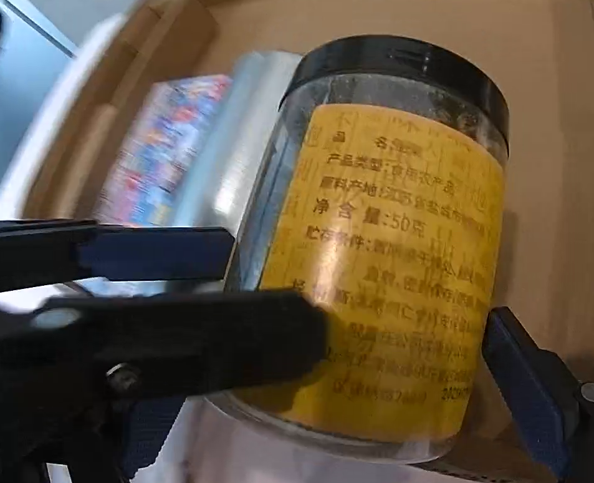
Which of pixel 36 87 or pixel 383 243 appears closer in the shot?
pixel 383 243

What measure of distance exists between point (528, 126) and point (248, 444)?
0.23 metres

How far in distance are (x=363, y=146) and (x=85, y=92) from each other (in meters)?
0.35

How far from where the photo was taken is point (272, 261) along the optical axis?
0.10 meters

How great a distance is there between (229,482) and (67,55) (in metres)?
1.53

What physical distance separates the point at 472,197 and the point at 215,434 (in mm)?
195

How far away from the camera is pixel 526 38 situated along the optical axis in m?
0.18

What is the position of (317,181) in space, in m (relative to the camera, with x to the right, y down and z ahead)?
(0.005, -0.014, 0.093)

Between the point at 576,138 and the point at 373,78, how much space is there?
135 mm

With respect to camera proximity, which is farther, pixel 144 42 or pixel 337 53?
pixel 144 42

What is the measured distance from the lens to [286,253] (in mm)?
93

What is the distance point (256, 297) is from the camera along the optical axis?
3.02 inches

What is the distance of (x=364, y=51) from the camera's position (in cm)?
9.8

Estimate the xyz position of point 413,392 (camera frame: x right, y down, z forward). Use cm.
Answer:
(2.6, 3.6, 8.2)

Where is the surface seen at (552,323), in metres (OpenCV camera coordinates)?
(0.111, 0.039, 0.140)

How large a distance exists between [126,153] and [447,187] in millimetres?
280

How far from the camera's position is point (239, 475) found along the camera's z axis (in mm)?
190

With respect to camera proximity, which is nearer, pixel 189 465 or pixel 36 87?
pixel 189 465

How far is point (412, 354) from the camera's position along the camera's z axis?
8.3 centimetres

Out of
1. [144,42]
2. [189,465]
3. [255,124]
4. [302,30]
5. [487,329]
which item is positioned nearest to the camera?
[487,329]

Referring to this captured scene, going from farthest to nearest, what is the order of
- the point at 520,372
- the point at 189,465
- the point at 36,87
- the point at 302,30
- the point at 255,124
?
the point at 36,87, the point at 302,30, the point at 189,465, the point at 255,124, the point at 520,372

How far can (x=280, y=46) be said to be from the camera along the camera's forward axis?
280 millimetres

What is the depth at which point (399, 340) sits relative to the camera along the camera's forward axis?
0.08 meters
